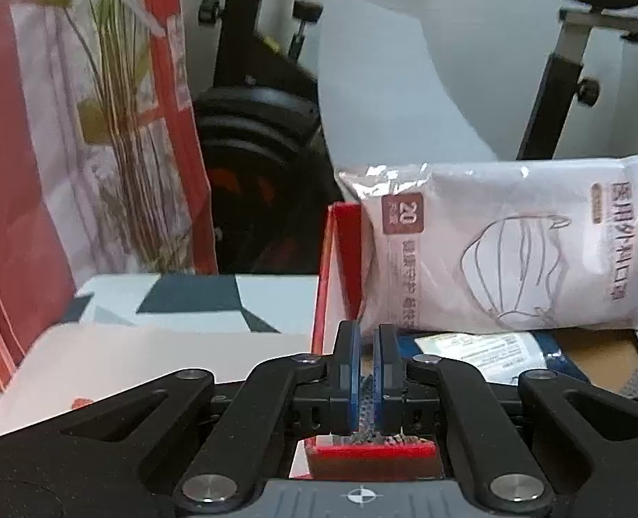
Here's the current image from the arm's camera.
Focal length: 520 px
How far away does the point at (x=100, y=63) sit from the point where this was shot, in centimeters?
approx. 54.3 centimeters
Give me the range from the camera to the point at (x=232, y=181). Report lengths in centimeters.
approx. 97.9 centimeters
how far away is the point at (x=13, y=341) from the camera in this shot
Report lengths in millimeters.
approx. 430 millimeters
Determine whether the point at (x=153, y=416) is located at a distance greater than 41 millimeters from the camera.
yes
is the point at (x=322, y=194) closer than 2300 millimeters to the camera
yes
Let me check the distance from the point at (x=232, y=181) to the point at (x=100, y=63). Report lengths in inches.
approx. 17.8 inches
